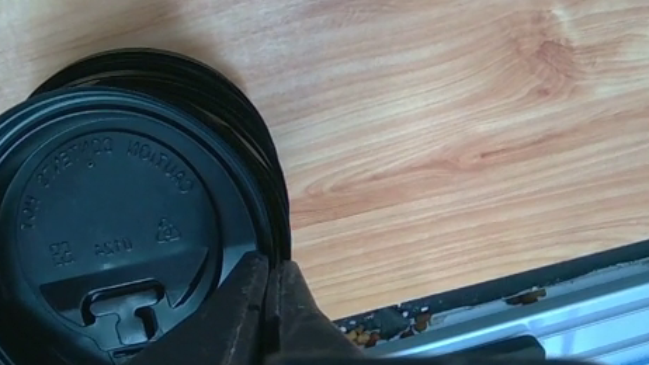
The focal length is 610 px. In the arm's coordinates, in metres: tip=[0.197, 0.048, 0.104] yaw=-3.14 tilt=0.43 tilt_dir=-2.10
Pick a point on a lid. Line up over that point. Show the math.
Lid: pixel (111, 195)
Spot straight below the gripper: (260, 237)
Error right in the image ≈ -0.036 m
Error up in the image ≈ 0.013 m
Image right, in the arm's axes = (cos(yaw), sin(yaw)) = (cos(-3.14), sin(-3.14)) = (-1.000, -0.002)
Image up, in the arm's axes = (-sin(yaw), cos(yaw)) = (0.002, -1.000)
Move = error right · image right + error up · image up = -0.036 · (-1.000, -0.002) + 0.013 · (0.002, -1.000) = (0.036, -0.013) m
New position = tip + move = (0.197, 0.048) + (0.036, -0.013) = (0.233, 0.035) m
Distance to move = √(0.036² + (-0.013)²) = 0.038 m
Lined up before the move (within 0.02 m)? 0.038 ≥ 0.02, so no
